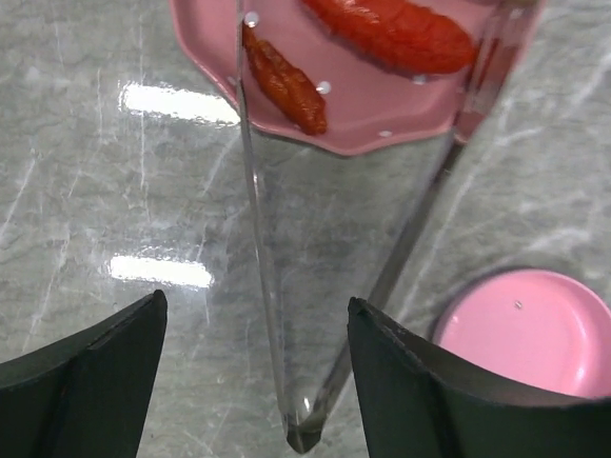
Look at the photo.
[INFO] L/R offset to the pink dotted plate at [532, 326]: 17.4 cm to the right
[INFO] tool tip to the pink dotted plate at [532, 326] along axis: 5.4 cm
